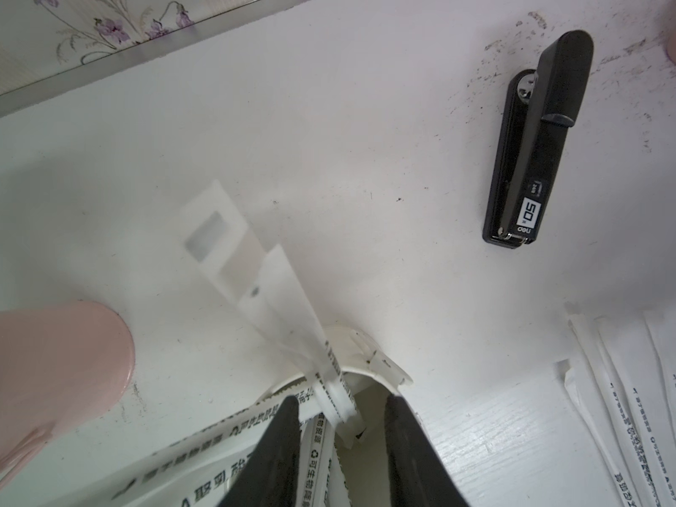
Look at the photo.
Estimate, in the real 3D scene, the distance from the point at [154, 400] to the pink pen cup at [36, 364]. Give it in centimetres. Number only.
9.2
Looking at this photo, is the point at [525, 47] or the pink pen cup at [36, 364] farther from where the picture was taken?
point at [525, 47]
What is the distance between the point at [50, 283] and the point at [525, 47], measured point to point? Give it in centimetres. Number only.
47.0
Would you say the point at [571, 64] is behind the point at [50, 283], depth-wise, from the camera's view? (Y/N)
N
